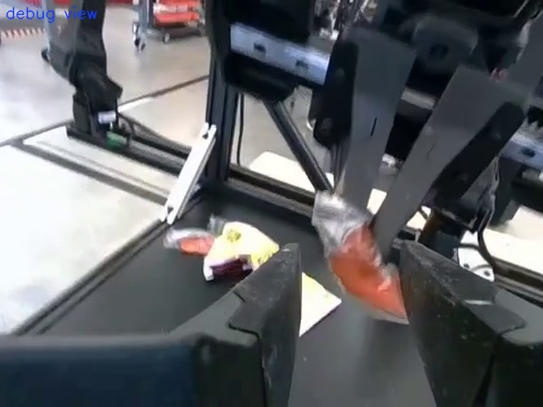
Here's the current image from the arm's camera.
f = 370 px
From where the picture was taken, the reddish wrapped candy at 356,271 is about 4.4in away.
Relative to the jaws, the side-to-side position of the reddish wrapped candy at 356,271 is 0.1in to the right.
